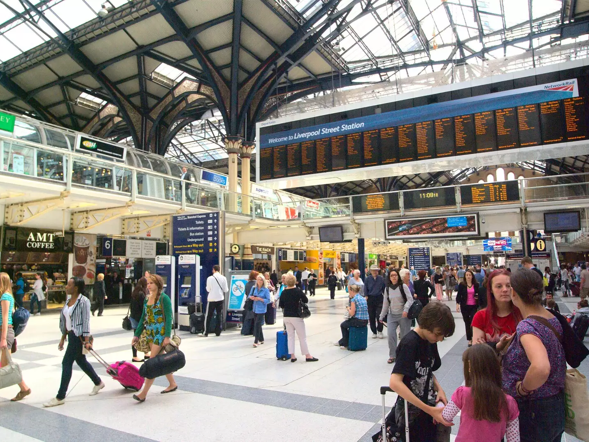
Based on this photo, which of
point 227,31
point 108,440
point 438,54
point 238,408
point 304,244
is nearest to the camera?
point 108,440

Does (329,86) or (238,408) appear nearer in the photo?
(238,408)

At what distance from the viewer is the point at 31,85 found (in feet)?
89.3

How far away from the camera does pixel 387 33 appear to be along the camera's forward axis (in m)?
23.2

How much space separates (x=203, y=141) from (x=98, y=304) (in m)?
26.2

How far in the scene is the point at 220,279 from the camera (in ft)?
34.8

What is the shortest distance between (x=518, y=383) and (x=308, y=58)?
24674mm

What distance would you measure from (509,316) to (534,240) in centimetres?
1366

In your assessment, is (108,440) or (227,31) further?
(227,31)

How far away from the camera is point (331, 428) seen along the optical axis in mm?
4292

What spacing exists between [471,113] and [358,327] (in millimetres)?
7848

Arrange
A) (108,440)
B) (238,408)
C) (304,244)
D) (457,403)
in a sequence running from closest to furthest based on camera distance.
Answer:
(457,403), (108,440), (238,408), (304,244)

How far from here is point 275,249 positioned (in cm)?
3113

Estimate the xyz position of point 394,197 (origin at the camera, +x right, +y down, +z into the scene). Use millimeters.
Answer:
(4260, -977, 17703)

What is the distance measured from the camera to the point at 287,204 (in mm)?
21314

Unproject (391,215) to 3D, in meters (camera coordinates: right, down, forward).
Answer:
(4.12, -0.23, 17.77)

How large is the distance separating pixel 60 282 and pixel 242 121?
12221 mm

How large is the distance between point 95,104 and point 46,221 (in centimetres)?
1653

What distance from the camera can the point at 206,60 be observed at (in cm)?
2224

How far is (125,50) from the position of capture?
76.5 feet

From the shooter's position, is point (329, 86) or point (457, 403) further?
point (329, 86)

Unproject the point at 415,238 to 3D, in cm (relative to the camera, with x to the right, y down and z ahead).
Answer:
(490, 71, 1683)

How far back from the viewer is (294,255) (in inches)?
1326
